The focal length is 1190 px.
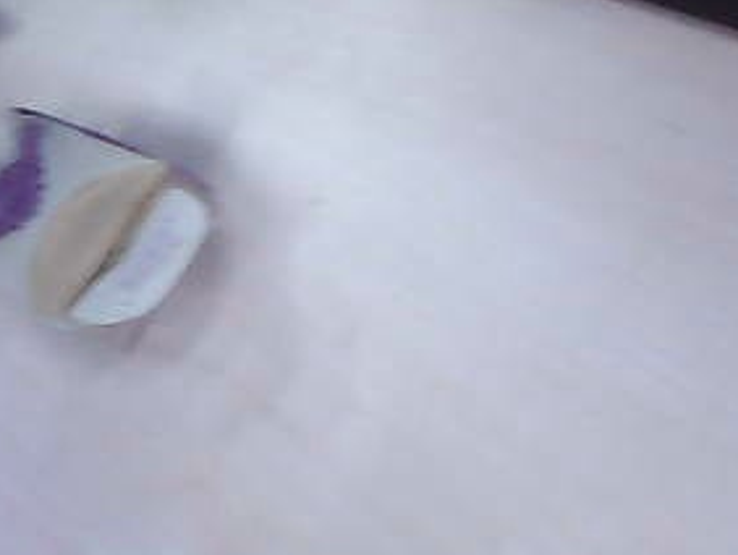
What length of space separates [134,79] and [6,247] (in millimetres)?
74

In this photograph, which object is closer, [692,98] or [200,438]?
[692,98]

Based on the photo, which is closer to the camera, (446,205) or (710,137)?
(710,137)

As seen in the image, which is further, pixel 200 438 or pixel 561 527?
pixel 200 438

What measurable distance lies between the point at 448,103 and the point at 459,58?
0.045ft

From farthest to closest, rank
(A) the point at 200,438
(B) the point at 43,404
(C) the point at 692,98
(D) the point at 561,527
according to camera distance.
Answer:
(B) the point at 43,404
(A) the point at 200,438
(C) the point at 692,98
(D) the point at 561,527

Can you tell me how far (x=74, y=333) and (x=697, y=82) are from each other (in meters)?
0.185

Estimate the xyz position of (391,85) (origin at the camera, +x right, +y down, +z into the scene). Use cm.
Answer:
(0.6, -5.3, 32.6)

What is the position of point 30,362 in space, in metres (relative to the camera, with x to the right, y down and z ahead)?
(-0.099, 0.025, 0.347)

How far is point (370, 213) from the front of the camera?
313 mm

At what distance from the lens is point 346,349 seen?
300 millimetres

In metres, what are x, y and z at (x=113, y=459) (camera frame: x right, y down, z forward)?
(-0.068, 0.049, 0.321)

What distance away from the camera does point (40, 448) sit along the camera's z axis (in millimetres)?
334

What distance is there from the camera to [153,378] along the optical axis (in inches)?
12.79

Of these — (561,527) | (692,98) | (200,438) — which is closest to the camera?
(561,527)

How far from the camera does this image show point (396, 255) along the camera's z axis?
304 millimetres

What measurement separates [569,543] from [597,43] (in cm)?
12.4

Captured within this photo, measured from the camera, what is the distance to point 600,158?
28.8cm

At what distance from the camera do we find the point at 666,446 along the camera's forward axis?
257 mm

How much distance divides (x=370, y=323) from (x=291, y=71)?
0.286ft

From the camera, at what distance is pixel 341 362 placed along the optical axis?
300 millimetres

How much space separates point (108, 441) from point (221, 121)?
98 millimetres

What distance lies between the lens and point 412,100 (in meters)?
0.321
